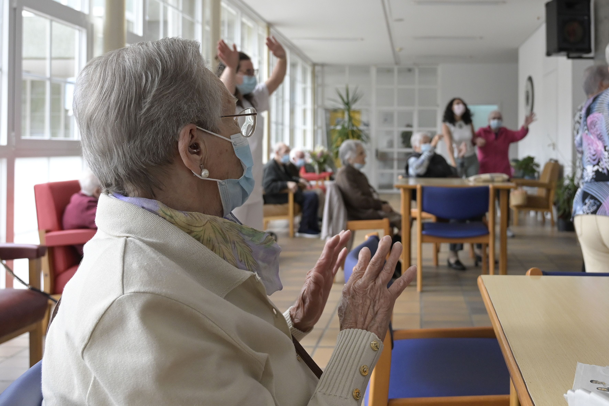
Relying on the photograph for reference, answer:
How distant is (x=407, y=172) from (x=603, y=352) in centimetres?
494

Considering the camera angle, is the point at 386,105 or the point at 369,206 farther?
the point at 386,105

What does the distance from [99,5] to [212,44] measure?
195cm

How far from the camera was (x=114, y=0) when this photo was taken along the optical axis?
413 centimetres

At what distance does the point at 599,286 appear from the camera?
1400 mm

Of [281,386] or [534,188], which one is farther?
[534,188]

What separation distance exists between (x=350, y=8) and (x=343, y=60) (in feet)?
16.6

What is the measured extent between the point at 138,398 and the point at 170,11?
18.5 feet

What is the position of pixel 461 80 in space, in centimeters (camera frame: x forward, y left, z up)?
(1360, -399, 312)

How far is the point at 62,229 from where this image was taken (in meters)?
3.11

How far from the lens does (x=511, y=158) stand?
40.8 feet

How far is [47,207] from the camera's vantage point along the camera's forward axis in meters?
3.05

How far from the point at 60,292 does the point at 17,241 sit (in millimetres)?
862

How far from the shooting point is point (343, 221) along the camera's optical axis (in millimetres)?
4441

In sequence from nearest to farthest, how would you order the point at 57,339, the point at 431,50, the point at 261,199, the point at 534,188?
the point at 57,339, the point at 261,199, the point at 534,188, the point at 431,50

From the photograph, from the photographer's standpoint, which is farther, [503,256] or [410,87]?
[410,87]

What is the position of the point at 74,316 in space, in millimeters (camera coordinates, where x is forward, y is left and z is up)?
(760, 328, -162)

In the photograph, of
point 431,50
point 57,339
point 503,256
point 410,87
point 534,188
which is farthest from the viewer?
point 410,87

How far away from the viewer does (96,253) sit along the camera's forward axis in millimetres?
834

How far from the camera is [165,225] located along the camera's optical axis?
869 mm

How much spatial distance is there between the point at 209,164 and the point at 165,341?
38 cm

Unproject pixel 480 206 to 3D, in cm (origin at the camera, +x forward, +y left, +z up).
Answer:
(397, -131, -3)

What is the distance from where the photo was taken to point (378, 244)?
1149 mm
